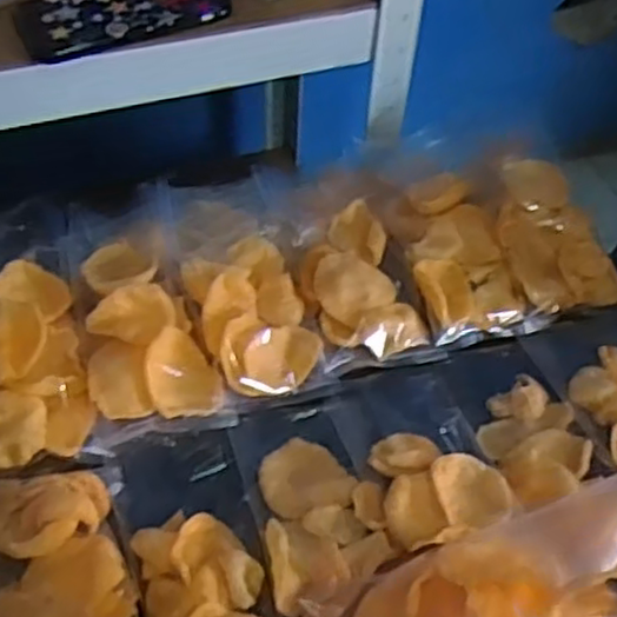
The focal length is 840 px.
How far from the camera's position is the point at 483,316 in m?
0.62

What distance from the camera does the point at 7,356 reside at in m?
0.55

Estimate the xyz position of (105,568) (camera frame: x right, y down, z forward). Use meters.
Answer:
(-0.115, 0.148, 0.475)

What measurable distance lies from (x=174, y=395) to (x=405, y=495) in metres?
0.16

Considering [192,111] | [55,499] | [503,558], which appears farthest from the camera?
[192,111]

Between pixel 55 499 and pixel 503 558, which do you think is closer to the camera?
pixel 503 558

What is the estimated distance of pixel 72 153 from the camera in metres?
1.12

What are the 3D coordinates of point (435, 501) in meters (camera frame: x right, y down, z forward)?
(0.080, 0.122, 0.532)

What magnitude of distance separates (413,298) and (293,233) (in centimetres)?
10.3

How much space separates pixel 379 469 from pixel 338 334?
4.44 inches

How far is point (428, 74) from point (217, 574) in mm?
1125

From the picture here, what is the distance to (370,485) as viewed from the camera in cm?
54.4

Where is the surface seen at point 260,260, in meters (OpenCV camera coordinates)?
(-0.035, -0.035, 0.617)

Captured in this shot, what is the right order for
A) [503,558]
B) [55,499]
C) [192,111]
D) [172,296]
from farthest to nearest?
[192,111] → [172,296] → [55,499] → [503,558]

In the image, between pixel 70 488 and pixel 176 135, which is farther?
pixel 176 135

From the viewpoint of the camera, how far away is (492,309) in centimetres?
62.0

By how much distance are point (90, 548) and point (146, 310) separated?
167 millimetres

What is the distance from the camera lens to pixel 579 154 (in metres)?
1.51

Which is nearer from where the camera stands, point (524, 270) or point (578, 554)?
point (578, 554)

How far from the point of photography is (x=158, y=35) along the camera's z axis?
588mm

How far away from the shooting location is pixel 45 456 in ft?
1.75

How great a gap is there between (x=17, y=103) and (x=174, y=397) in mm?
247

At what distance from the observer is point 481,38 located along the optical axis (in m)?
1.39
